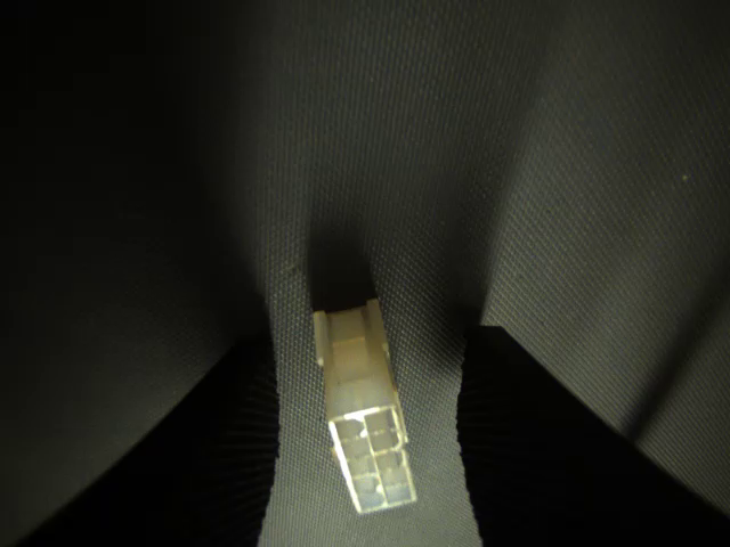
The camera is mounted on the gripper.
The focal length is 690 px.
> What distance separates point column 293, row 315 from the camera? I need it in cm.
About 12.8 centimeters from the camera.
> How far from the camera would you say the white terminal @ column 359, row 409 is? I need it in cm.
11.1 centimeters or so.
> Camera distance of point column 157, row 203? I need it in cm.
Estimated at 11.2 centimeters.
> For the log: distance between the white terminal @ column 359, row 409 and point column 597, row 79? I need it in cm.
Roughly 6.5 centimeters in a straight line.
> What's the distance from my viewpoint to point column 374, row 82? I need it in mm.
107 millimeters from the camera.
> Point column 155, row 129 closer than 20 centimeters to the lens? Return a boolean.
True
